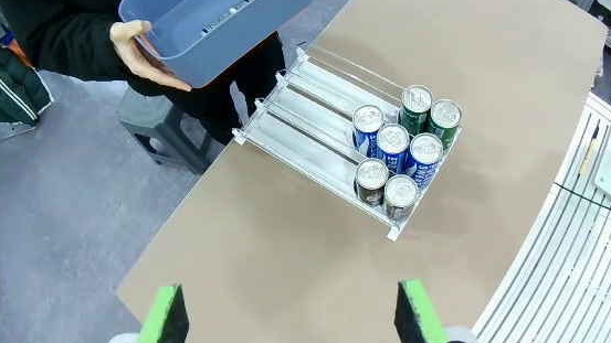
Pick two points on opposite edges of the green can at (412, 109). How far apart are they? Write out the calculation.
Physical size ≈ 4.4 cm
Edge pixels: (402, 109), (429, 111)
Apparent size = √((429 - 402)² + (111 - 109)²) = 27 px
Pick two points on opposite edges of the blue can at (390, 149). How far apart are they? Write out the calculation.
Physical size ≈ 4.9 cm
Edge pixels: (377, 149), (408, 149)
Apparent size = 408 - 377 = 31 px
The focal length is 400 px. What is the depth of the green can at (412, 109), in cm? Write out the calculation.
Depth = focal length × physical size / apparent size = 400 × 4.4 / 27 = 65.2 cm
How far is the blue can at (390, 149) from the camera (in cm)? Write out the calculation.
Depth = focal length × physical size / apparent size = 400 × 4.9 / 31 = 63.2 cm
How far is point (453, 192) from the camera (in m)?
0.697
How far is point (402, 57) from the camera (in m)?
0.808
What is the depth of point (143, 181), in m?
1.867
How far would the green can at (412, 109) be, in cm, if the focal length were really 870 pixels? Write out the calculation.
Depth = focal length × physical size / apparent size = 870 × 4.4 / 27 = 141.8 cm
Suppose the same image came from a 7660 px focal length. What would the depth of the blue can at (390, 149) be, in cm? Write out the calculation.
Depth = focal length × physical size / apparent size = 7660 × 4.9 / 31 = 1210.8 cm
